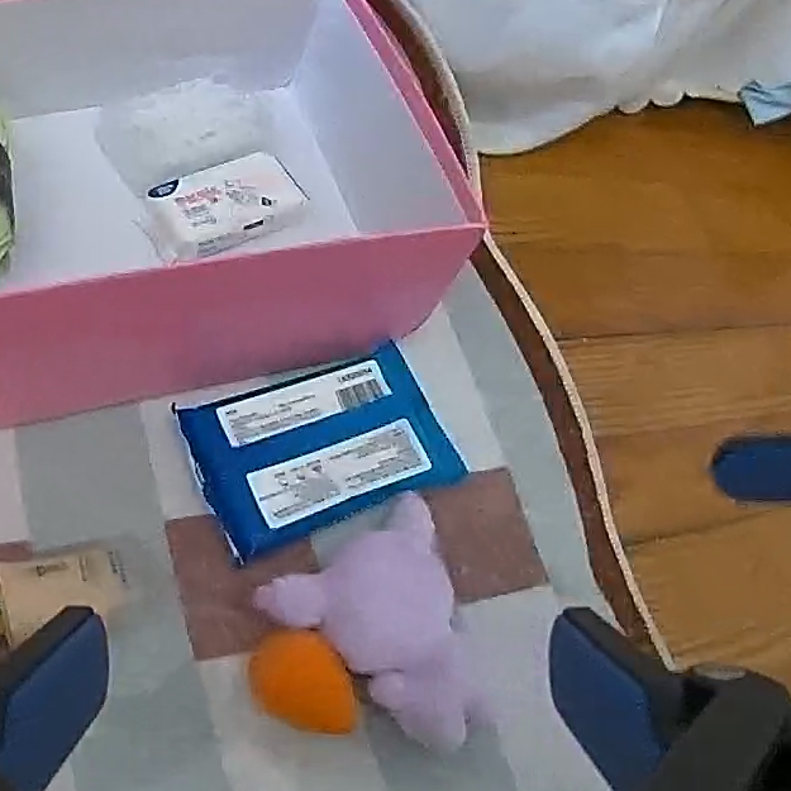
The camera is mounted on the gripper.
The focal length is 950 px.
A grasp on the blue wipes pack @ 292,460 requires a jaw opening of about 7.1cm.
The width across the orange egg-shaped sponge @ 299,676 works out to 4.1cm.
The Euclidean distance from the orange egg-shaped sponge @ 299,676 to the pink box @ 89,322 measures 16.2cm.
